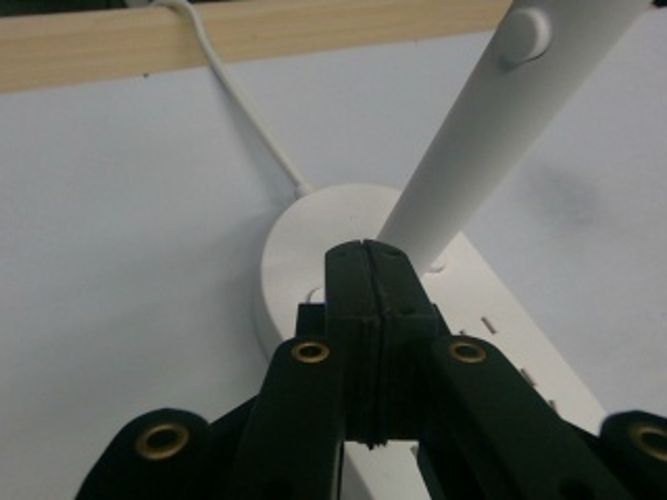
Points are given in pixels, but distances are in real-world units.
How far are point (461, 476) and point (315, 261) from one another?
12.1cm

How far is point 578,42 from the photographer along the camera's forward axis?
0.086 meters

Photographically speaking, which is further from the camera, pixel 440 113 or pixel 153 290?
pixel 440 113

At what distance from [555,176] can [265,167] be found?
18.6 centimetres

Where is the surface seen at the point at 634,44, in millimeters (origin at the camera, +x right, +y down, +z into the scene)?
(274, -187, 417)

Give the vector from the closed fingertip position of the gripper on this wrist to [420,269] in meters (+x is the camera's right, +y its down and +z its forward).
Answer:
(0.023, -0.001, 0.043)

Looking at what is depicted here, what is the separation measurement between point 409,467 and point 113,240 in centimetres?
15.1

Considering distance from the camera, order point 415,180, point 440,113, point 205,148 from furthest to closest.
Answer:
point 440,113 > point 205,148 > point 415,180

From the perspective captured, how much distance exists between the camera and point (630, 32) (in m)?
0.426

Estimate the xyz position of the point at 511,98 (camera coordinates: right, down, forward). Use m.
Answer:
(0.038, -0.033, 0.099)

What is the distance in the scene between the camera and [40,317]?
17.3 centimetres

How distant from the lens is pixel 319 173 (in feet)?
0.807

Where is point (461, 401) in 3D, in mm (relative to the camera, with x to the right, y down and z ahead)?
(17, 20, 62)

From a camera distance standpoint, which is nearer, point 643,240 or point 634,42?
point 643,240

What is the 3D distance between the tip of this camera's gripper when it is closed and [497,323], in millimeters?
96

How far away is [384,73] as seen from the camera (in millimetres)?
305

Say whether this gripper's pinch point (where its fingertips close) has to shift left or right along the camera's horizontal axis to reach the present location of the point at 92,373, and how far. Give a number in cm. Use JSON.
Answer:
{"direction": "left", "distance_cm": 9.7}

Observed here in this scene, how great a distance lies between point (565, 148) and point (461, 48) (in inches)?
4.30

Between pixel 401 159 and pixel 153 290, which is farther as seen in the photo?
pixel 401 159

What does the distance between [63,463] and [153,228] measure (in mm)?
99

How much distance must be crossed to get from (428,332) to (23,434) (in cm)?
15.2

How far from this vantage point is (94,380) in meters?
0.166

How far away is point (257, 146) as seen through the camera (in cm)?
24.5

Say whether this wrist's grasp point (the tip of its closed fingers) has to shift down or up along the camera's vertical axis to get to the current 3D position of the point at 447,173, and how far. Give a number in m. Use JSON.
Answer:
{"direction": "up", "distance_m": 0.028}

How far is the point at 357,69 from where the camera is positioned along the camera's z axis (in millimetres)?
301

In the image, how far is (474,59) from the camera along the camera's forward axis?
0.342 metres

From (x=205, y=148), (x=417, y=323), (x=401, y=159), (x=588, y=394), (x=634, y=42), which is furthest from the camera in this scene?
(x=634, y=42)
